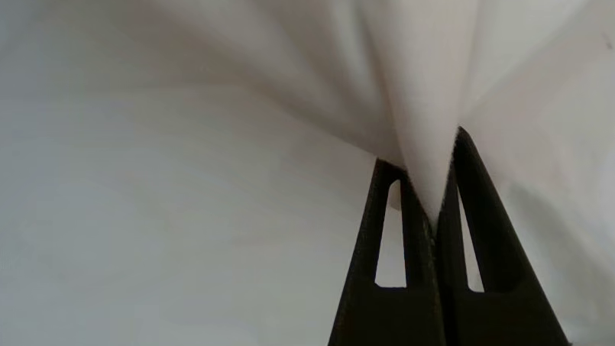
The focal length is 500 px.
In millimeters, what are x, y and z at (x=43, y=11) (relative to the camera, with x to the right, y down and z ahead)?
(-99, -61, 201)

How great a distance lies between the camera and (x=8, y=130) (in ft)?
0.67

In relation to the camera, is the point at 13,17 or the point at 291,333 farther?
the point at 291,333

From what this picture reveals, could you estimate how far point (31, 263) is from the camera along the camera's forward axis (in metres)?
0.21

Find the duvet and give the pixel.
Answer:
(425, 108)

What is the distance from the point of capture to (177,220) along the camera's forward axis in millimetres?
217

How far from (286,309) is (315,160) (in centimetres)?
7.3

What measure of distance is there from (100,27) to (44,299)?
0.11 m

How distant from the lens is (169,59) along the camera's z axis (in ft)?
0.69

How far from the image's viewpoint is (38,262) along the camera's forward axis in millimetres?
212

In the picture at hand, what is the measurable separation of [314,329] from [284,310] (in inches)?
0.82

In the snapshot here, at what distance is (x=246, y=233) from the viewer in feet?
0.73

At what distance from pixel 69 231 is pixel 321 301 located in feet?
0.36

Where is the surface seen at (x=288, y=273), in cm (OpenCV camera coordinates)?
(-0.8, 4.6, 23.3)

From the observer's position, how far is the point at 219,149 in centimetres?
21.5

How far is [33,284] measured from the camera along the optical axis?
0.21 metres
